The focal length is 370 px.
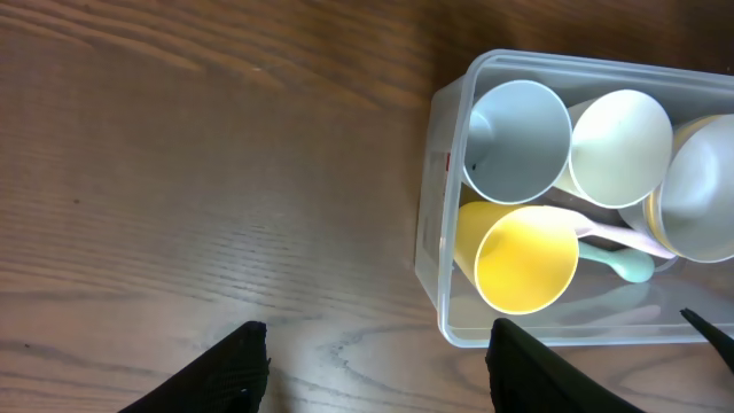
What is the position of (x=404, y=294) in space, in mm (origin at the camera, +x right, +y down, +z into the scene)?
(30, 79, 337)

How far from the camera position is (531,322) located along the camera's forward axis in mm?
275

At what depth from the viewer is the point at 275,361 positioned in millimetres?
327

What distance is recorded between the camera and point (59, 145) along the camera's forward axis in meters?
0.27

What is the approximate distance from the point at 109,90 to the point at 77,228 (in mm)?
107

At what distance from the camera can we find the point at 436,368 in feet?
1.17

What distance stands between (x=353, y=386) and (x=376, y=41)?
30.1cm

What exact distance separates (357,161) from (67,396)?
304mm

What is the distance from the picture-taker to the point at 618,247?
368 mm

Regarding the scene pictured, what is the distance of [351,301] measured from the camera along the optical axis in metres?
0.33

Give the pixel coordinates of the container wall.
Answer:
(434, 230)

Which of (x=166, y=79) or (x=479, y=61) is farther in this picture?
(x=166, y=79)

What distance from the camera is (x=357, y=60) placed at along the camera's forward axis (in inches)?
11.53

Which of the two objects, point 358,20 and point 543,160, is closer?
point 543,160

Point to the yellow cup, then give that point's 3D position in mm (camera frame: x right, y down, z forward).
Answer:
(526, 258), at (120, 40, 285)

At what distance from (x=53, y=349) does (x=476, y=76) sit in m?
0.37

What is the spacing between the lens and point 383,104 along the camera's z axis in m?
0.30

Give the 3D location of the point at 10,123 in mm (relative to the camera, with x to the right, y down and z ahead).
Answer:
(-253, -58, 260)

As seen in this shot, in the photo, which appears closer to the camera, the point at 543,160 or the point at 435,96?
the point at 543,160
